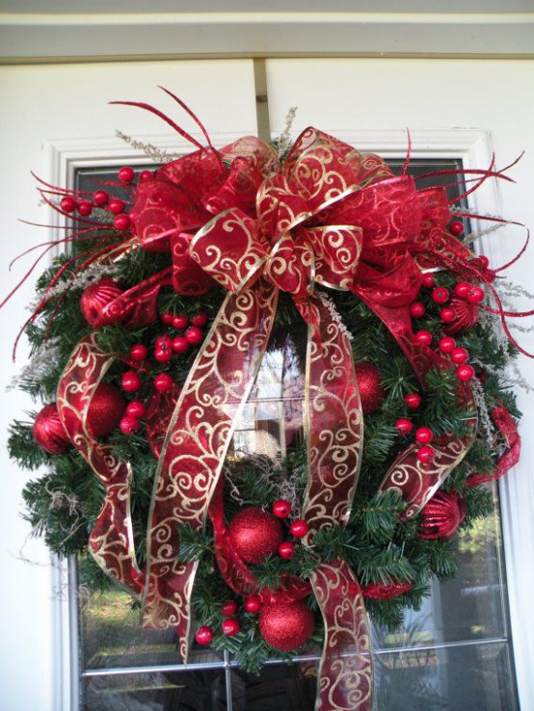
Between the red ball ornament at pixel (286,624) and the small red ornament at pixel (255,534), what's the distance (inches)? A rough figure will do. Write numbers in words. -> four inches
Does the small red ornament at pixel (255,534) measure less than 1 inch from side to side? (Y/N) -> N
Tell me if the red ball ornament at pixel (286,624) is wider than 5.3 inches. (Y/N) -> N
